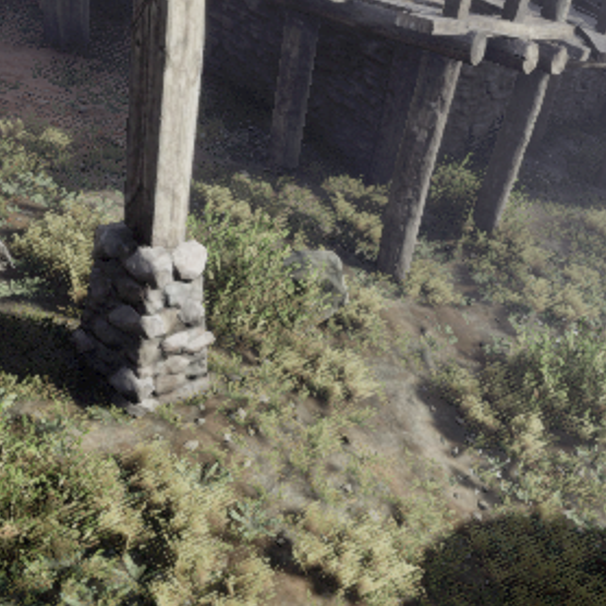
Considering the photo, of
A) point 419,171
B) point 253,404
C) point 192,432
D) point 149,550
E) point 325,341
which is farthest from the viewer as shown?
point 419,171

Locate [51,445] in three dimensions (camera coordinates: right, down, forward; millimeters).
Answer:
(-1536, 919, 4541)

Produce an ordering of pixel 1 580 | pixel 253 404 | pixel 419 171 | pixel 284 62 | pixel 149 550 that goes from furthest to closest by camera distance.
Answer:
pixel 284 62 > pixel 419 171 > pixel 253 404 > pixel 149 550 > pixel 1 580

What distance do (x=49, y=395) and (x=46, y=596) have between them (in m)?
1.73

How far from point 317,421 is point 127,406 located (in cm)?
156

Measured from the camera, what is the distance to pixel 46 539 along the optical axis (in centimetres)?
378

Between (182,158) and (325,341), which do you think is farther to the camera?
(325,341)

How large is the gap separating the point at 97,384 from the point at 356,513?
84.5 inches

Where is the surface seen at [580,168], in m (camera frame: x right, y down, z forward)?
(5.79, -2.72, 14.54)

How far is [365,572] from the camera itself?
14.7 feet

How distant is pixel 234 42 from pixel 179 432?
9752 mm

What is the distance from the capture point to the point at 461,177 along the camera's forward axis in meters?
12.6

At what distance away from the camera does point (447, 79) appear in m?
8.27

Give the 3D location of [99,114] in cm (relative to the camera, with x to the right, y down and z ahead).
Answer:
(-259, -235, 1049)

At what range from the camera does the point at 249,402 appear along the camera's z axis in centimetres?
570

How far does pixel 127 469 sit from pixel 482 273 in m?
6.46

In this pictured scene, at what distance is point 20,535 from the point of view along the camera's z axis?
4.09m

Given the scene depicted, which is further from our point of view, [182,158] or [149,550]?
[182,158]

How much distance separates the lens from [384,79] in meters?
11.5

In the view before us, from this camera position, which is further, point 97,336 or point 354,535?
point 97,336

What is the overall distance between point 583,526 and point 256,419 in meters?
3.20

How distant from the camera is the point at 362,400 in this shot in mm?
6697

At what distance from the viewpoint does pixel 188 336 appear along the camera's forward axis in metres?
5.44
